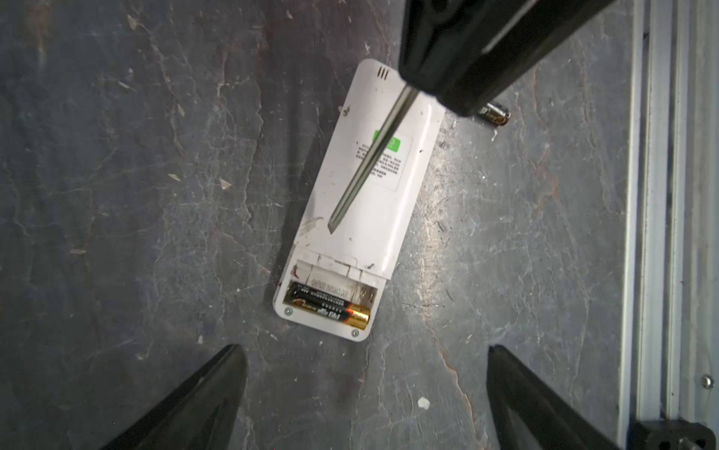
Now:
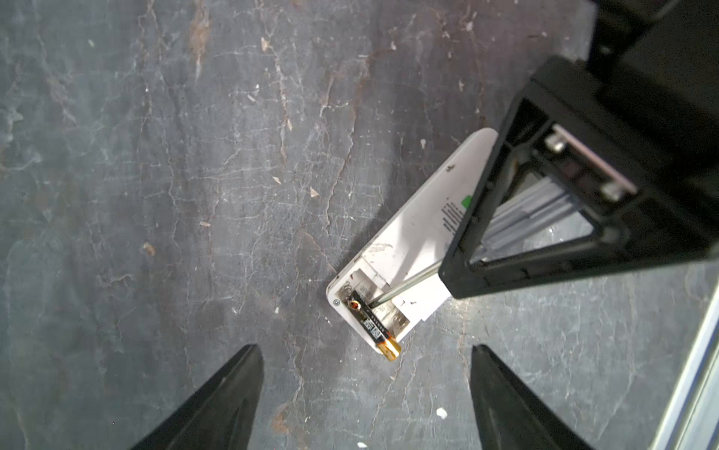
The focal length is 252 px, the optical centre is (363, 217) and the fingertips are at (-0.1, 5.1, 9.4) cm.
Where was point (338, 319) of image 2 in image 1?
[283, 328]
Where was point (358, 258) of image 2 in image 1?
[294, 247]
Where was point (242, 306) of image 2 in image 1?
[149, 348]
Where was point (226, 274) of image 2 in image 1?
[119, 311]
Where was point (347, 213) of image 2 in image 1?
[270, 200]
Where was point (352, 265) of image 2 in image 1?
[291, 257]
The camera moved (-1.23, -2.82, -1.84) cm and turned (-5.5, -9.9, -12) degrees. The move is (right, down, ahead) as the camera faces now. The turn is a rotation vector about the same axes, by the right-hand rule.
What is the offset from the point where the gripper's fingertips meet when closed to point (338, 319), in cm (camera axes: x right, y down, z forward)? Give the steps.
Same point in image 1: (283, 328)
Lens distortion: small
Corrected for the turn = (283, 328) rotated by (5.5, 9.9, 12) degrees = (313, 283)
Shift in y = 283 − 319 = -36 px
Pixels from centre = 283 − 217 = 66 px
Depth = (focal length × move down − pixels from centre × move ahead) / shift = (252 × (-2.82) − 66 × (-1.84)) / (-36) = (-710.64 − (-121.44)) / (-36) = -589.2 / (-36) = 16.4 cm
Right of the camera ≈ -1.7 cm
Down from the camera ≈ 6.2 cm
From the fingertips = (right, down, depth) − fingertips = (-1.7, 6.2, 16.4) − (-0.1, 5.1, 9.4) = (-1.6, 1.1, 7.0) cm
Would the fingertips close on that exact spot? no
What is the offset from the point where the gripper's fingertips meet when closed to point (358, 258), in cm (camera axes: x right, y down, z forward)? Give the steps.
Same point in image 1: (294, 247)
Lens distortion: small
Corrected for the turn = (294, 247) rotated by (5.5, 9.9, 12) degrees = (337, 212)
Shift in y = 212 − 258 = -46 px
Pixels from centre = 212 − 217 = -5 px
Depth = (focal length × move down − pixels from centre × move ahead) / shift = (252 × (-2.82) − (-5) × (-1.84)) / (-46) = (-710.64 − 9.2) / (-46) = -719.84 / (-46) = 15.6 cm
Right of the camera ≈ -0.4 cm
Down from the camera ≈ 2.3 cm
From the fingertips = (right, down, depth) − fingertips = (-0.4, 2.3, 15.6) − (-0.1, 5.1, 9.4) = (-0.3, -2.8, 6.2) cm
Would the fingertips close on that exact spot? no
